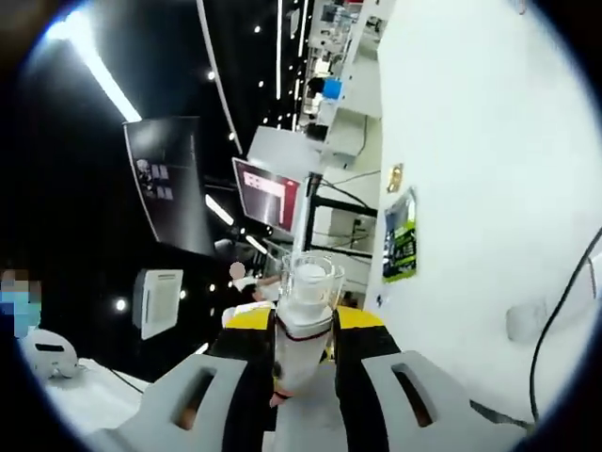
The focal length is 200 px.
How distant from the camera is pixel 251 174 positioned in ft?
1.970

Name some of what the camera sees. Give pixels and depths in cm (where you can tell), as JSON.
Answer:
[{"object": "red screen", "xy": [271, 192], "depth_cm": 64.4}, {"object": "white headset", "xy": [42, 350]}, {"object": "clear cap", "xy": [307, 302]}]

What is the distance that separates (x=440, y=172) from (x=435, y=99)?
15.5 centimetres

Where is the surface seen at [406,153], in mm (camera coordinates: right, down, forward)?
(220, -146, 362)

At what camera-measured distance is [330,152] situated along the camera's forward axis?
4144 millimetres

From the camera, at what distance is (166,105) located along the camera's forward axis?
175.9 centimetres

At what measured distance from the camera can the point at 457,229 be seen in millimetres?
189

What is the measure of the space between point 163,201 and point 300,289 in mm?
794

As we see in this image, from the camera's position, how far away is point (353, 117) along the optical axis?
3.381 metres

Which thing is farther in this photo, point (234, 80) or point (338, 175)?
point (234, 80)

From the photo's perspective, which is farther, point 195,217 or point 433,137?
point 195,217

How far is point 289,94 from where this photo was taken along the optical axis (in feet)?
16.884

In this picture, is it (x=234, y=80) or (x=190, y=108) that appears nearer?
(x=190, y=108)

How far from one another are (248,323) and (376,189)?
7.336ft

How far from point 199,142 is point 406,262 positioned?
60.1 centimetres

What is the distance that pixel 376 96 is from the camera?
86.73 inches

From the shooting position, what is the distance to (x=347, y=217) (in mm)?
2143

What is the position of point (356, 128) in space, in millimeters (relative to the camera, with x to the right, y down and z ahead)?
(1020, -1781, 3411)
